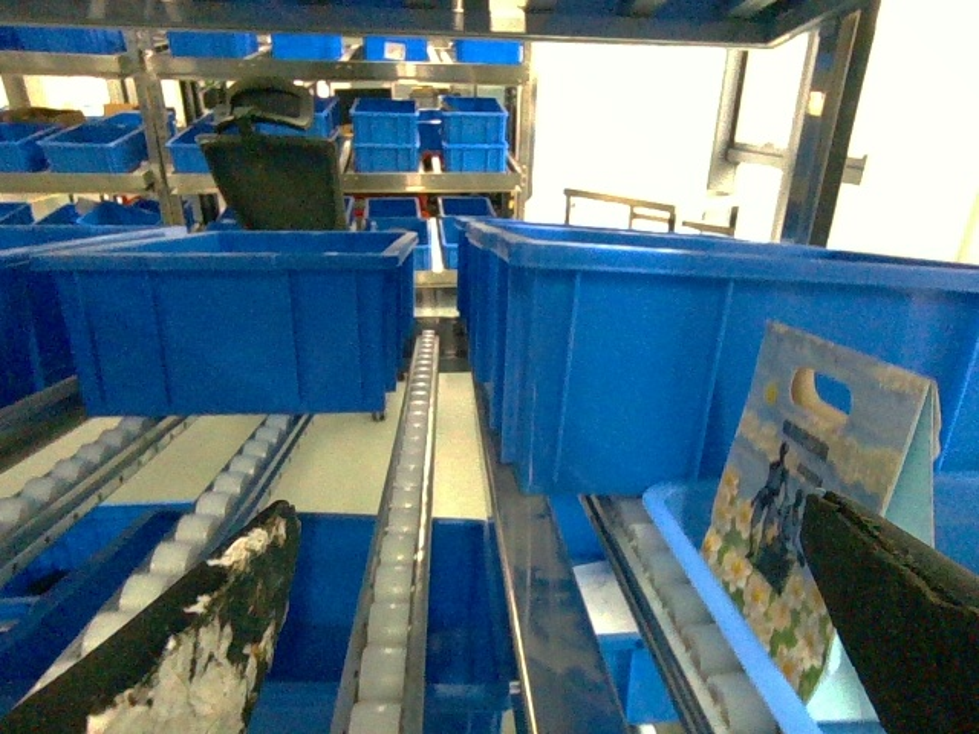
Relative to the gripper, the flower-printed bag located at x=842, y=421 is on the right.
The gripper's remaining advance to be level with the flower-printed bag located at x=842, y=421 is 0.15 m.
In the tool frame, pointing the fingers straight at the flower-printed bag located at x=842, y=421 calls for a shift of 0.14 m to the right and 0.09 m down.
